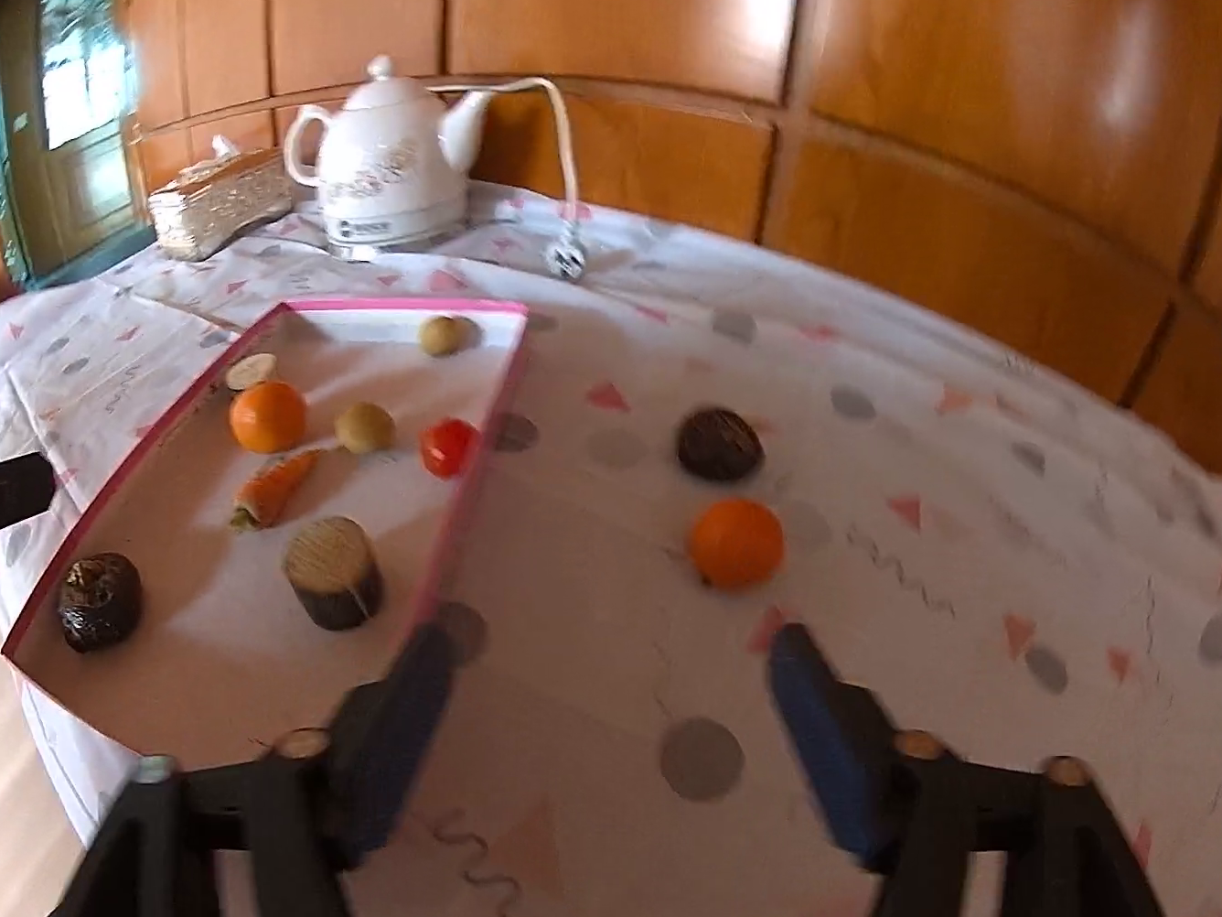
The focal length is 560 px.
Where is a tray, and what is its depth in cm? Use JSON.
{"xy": [227, 663], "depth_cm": 17.3}
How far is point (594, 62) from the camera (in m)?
0.422
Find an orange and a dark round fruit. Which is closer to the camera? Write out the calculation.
Orange: at (735, 544), depth ≈ 21.7 cm
Dark round fruit: at (720, 448), depth ≈ 27.0 cm
Comparison: 21.7 < 27.0
Closer: orange
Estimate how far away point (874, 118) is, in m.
0.347
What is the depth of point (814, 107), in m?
0.368
